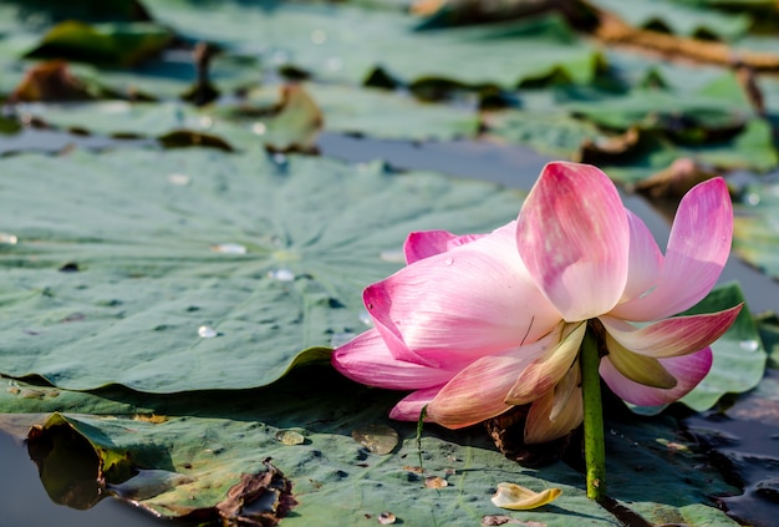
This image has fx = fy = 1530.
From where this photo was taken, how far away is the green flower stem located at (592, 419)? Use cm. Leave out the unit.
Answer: 73.7
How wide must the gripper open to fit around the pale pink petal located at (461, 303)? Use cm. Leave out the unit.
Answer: 5.5
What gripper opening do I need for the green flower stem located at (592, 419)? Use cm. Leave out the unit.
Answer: 0.9
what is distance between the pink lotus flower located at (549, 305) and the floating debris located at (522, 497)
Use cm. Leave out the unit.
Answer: 9.4
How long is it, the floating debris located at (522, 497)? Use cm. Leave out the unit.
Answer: 3.4
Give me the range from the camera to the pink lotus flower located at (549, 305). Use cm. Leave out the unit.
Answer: 73.4
